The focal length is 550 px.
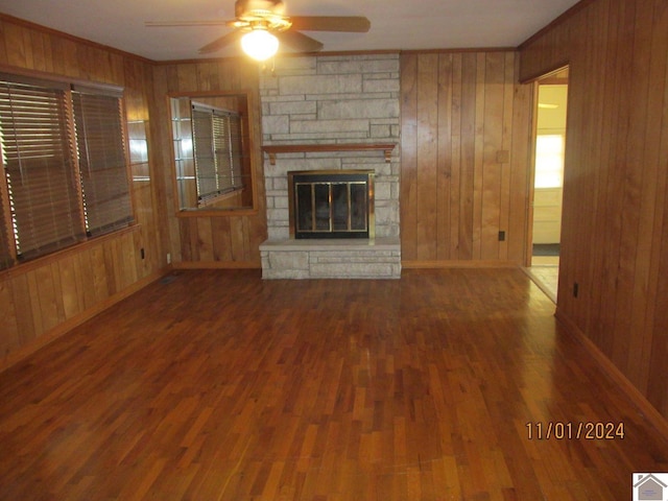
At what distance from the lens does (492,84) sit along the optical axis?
5887 mm

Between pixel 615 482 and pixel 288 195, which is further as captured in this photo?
pixel 288 195

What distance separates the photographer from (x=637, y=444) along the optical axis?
2.65 metres

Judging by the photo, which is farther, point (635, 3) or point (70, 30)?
point (70, 30)

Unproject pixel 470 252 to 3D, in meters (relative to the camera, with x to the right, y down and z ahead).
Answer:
(1.54, 0.02, 6.25)

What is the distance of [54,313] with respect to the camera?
4312 mm

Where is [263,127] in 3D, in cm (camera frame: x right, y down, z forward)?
(-77, -134, 605)

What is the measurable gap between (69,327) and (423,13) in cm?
372

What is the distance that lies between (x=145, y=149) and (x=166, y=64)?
1.01 m

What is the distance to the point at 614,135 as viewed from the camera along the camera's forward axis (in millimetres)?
3354

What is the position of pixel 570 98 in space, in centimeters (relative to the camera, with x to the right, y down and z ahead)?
(176, -113, 412)

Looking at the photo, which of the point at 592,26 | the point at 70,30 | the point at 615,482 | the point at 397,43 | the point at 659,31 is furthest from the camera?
the point at 397,43

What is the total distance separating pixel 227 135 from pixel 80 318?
10.5ft

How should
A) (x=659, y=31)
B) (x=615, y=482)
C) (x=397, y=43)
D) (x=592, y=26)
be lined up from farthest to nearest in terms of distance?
(x=397, y=43)
(x=592, y=26)
(x=659, y=31)
(x=615, y=482)

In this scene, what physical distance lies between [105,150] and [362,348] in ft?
9.91

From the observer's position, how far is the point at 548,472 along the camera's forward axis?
96.9 inches

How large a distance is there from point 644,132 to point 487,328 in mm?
1882

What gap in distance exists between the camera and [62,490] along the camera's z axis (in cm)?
243

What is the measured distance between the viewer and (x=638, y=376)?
3.03 metres

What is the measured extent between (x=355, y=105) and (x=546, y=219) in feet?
10.9

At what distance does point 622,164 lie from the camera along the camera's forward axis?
322cm

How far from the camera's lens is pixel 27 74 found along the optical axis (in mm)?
4004
